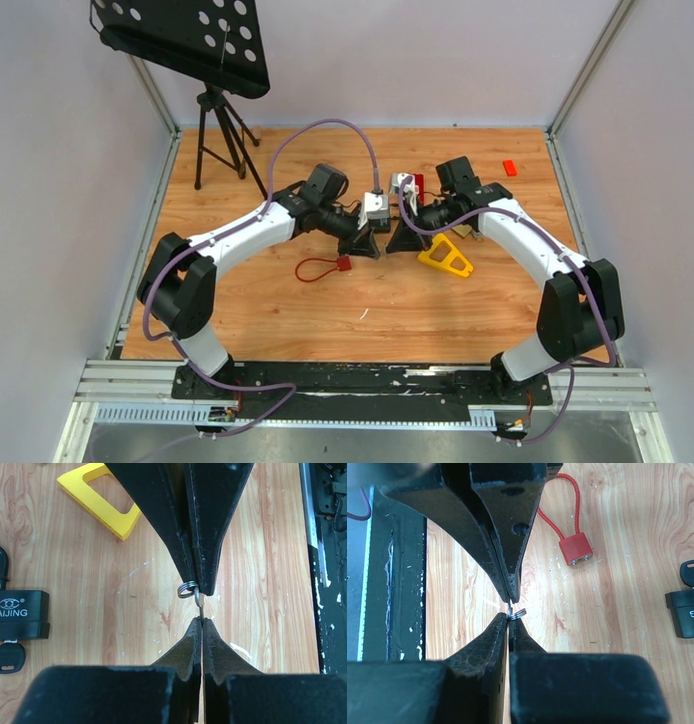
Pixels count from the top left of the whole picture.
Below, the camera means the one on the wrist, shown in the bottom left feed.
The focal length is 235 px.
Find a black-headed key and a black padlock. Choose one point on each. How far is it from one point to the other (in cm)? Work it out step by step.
Black-headed key: pixel (8, 658), depth ~ 21.9 cm
Black padlock: pixel (11, 621), depth ~ 21.7 cm
Difference in the image plane ~ 3.5 cm
Depth difference = 21.9 - 21.7 = 0.2 cm
Total distance = sqrt(difference in the image plane**2 + depth difference**2) = sqrt(3.5**2 + 0.2**2) = 3.5 cm
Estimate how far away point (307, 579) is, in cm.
33.1
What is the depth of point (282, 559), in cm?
32.7
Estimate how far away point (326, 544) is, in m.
0.350
